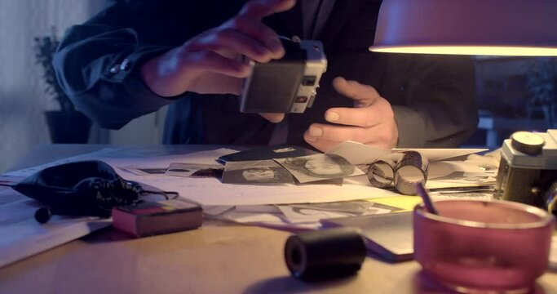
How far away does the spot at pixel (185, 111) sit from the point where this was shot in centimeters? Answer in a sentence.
It's roughly 125.4cm from the lens.
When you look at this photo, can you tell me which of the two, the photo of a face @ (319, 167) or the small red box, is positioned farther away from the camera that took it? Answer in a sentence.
I'd go with the photo of a face.
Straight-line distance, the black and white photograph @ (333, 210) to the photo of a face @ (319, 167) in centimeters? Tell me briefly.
roughly 12.5cm
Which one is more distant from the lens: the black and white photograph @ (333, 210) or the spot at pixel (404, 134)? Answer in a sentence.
That would be the spot at pixel (404, 134).
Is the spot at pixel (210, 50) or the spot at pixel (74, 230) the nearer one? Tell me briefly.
Going with the spot at pixel (74, 230).
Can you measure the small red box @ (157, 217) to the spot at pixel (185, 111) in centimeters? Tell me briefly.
Estimated: 59.7cm.
